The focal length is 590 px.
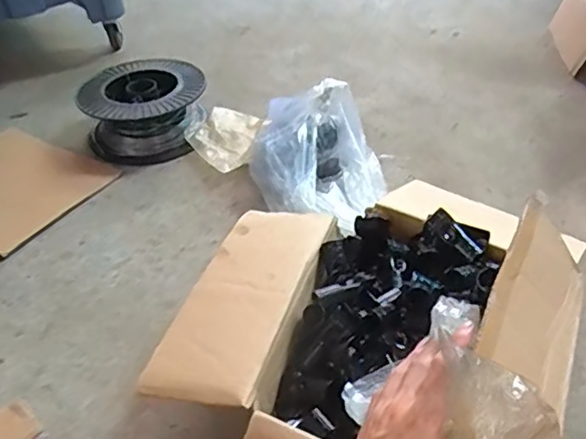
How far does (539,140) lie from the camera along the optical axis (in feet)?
3.692

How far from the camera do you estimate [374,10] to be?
1.653 m

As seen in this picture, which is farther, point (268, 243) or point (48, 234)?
point (48, 234)

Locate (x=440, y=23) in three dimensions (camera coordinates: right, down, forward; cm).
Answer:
(39.5, -52.6, 156.8)

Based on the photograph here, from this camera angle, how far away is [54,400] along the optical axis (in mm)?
767

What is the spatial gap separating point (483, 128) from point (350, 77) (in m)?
0.374

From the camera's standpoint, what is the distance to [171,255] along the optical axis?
0.951 metres

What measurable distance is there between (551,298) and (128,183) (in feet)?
2.523

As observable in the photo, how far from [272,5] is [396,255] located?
3.857ft

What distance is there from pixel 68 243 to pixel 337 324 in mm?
532

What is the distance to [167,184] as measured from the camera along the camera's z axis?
3.560 feet

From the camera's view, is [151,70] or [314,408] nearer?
[314,408]

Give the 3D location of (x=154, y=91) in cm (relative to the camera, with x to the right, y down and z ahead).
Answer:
(-26.6, -24.6, 116.1)

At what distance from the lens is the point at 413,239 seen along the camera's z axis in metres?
0.778

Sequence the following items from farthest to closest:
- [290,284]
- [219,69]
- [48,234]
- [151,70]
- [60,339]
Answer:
[219,69]
[151,70]
[48,234]
[60,339]
[290,284]

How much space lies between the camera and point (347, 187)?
37.79 inches

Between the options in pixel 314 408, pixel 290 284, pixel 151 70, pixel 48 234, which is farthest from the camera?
pixel 151 70

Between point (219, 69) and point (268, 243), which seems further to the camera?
point (219, 69)

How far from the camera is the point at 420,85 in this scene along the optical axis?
1293 millimetres

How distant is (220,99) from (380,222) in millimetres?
727

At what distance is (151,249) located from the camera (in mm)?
961

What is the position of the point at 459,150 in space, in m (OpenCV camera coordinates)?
(0.316, -0.130, 1.108)

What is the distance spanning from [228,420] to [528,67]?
1.057 metres
